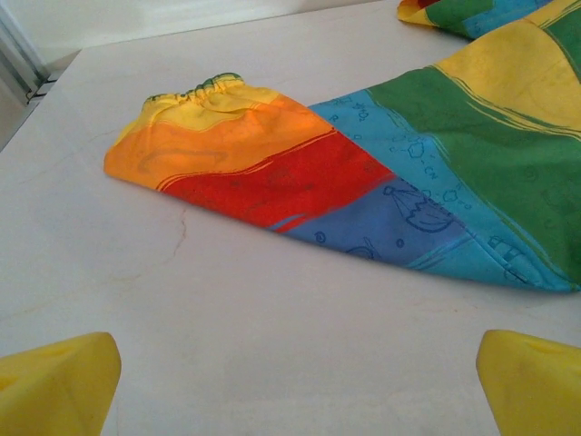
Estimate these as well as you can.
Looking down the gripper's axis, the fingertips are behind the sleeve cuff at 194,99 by eight inches.
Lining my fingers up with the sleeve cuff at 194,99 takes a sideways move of three inches to the left.
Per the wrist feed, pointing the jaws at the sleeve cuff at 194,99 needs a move up.
